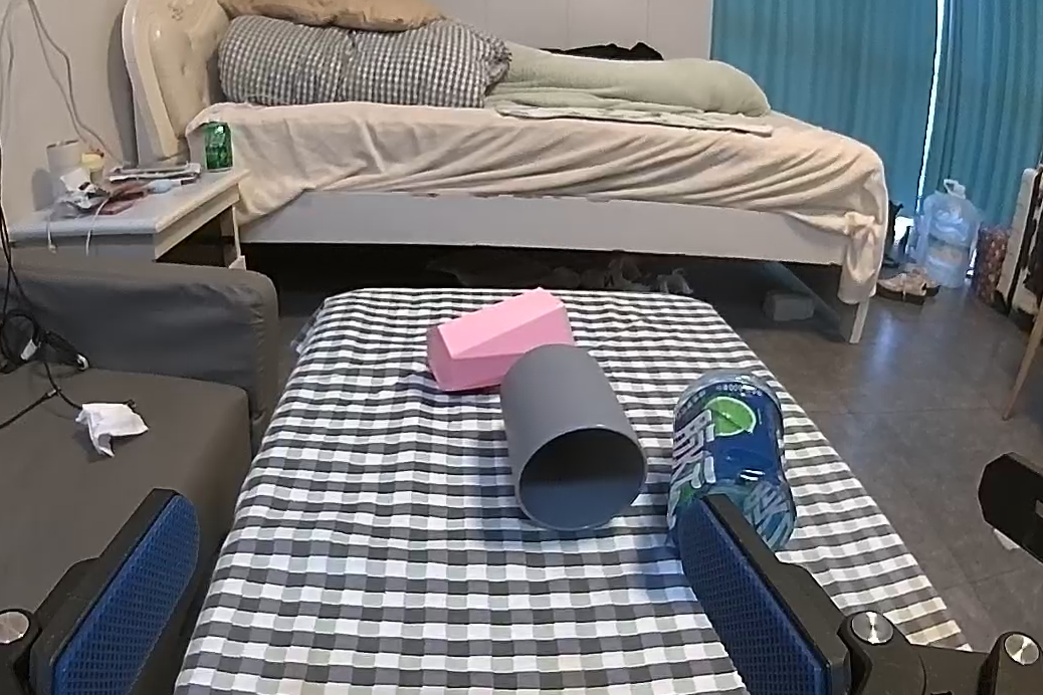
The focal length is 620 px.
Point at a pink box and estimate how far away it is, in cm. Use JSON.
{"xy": [473, 351], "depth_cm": 42.8}
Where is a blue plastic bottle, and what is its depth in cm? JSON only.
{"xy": [724, 419], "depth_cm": 30.6}
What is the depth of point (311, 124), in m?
1.49
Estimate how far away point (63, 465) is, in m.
0.64
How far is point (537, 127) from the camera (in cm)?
145.2
